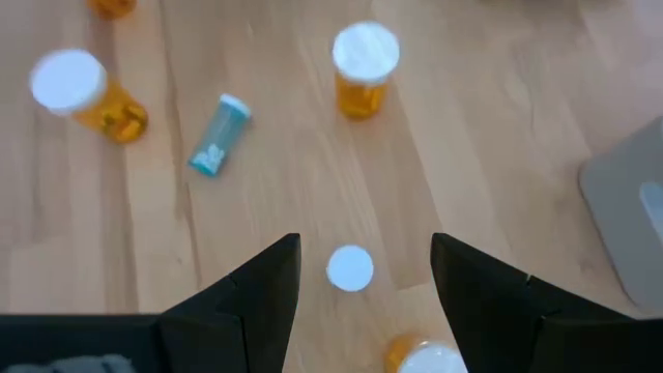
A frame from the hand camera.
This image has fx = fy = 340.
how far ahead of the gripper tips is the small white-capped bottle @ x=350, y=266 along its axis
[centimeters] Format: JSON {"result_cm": 7.1}
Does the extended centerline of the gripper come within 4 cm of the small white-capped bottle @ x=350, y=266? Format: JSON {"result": false}
